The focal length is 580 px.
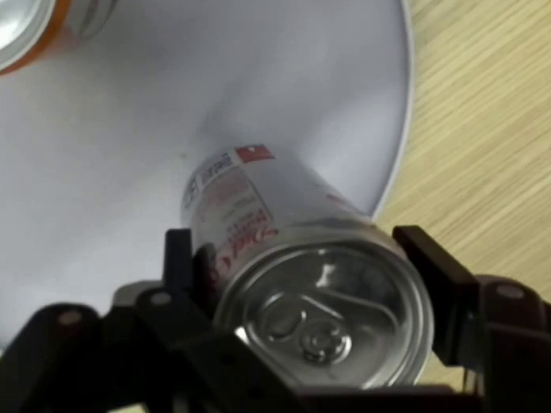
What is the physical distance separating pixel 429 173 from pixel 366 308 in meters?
0.156

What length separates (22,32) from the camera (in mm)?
135

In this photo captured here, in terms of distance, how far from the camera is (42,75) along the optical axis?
0.775 ft

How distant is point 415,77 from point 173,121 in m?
0.109

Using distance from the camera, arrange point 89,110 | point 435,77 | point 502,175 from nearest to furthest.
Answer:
1. point 89,110
2. point 435,77
3. point 502,175

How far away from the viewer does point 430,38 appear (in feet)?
0.857

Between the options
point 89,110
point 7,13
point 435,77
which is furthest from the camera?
point 435,77

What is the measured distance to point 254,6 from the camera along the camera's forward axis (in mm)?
240

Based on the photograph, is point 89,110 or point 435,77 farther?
point 435,77

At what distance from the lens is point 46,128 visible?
0.802 ft

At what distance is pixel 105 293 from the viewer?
277 millimetres

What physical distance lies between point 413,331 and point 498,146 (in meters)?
0.168

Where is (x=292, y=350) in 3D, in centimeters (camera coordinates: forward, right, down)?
(14.2, 0.4, 3.5)

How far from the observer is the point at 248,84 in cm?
25.2

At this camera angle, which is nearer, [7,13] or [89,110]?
[7,13]

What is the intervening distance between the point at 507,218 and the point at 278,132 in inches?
4.81

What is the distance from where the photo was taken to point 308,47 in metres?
0.249

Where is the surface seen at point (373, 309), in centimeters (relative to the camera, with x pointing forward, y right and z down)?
(14.2, 2.3, 2.4)

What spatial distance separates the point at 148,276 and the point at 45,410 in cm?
18.7

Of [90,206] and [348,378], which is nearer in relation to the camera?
[348,378]

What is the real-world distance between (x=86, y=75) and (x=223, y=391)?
0.626 feet

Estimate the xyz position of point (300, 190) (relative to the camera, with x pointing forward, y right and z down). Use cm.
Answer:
(16.0, 0.6, -0.4)

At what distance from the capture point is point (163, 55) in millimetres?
242
